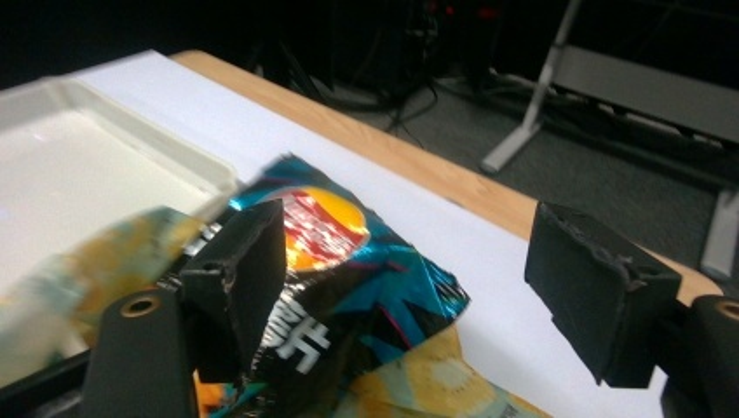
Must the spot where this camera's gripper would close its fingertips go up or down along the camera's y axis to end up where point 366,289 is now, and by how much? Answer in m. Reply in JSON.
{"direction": "down", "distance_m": 0.035}

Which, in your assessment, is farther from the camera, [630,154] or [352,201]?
[630,154]

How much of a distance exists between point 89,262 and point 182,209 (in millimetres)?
176

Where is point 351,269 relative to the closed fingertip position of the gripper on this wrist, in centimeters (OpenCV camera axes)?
(-1.7, 2.2, 6.8)

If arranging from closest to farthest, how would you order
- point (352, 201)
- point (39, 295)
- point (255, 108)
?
1. point (39, 295)
2. point (352, 201)
3. point (255, 108)

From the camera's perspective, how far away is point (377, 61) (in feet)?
5.125

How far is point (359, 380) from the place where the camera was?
8.95 inches

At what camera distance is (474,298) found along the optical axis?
0.991 ft

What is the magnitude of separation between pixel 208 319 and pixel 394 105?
1.762 metres

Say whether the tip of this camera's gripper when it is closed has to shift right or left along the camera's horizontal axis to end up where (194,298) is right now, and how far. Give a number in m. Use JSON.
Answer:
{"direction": "left", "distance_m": 0.040}

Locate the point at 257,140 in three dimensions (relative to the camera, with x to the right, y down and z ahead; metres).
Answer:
(-0.130, -0.080, 0.441)

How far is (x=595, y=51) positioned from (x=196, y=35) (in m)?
1.432

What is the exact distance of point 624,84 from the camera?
133.1 cm

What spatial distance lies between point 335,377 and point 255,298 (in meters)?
0.132

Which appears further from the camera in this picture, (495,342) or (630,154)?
(630,154)

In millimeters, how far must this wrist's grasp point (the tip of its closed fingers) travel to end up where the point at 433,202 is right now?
272

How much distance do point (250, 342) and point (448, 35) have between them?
2.036 metres

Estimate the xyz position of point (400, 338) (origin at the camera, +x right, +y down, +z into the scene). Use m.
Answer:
(0.016, 0.068, 0.198)

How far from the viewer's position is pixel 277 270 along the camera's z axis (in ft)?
0.309

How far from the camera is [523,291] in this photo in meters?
0.309

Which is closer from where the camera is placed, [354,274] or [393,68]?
[354,274]

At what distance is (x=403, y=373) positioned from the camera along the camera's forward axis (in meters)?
0.204

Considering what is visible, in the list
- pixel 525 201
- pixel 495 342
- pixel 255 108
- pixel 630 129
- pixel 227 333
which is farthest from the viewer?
pixel 630 129

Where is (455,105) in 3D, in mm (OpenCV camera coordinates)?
(410, -487, 1784)

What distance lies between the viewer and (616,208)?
132.7 centimetres

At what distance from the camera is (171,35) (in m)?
1.259

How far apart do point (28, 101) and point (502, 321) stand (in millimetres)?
554
